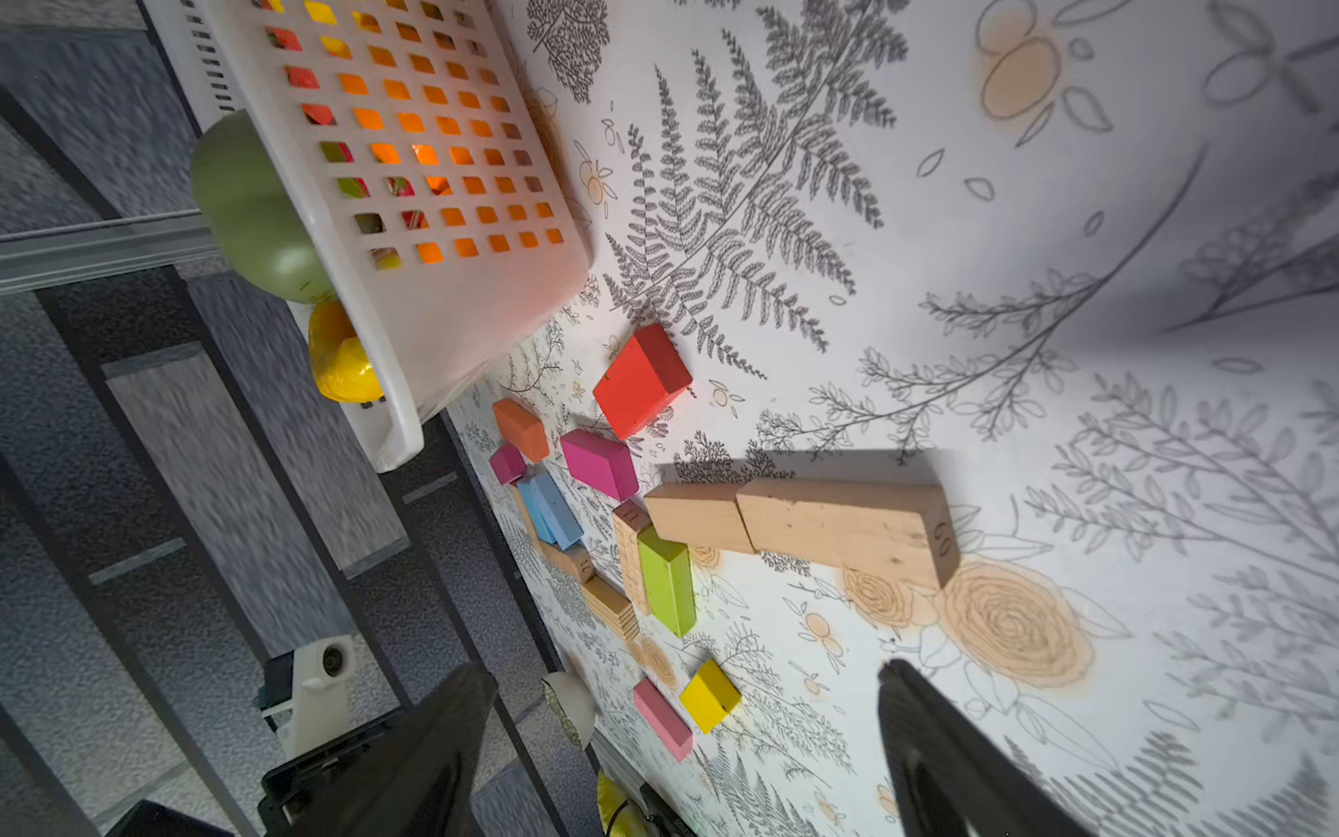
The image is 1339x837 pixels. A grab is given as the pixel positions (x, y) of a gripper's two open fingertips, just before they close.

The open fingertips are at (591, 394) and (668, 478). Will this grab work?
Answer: No

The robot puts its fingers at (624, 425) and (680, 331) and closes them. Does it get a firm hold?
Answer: Yes

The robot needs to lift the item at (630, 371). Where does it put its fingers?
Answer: [[619, 335], [675, 433]]

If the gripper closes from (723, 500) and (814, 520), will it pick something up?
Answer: No

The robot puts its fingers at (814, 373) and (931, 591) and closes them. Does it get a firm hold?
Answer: No

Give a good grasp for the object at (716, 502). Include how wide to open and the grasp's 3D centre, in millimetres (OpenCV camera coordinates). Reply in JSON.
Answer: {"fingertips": [[742, 451], [783, 564]], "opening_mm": 50, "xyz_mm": [37, 34, 196]}

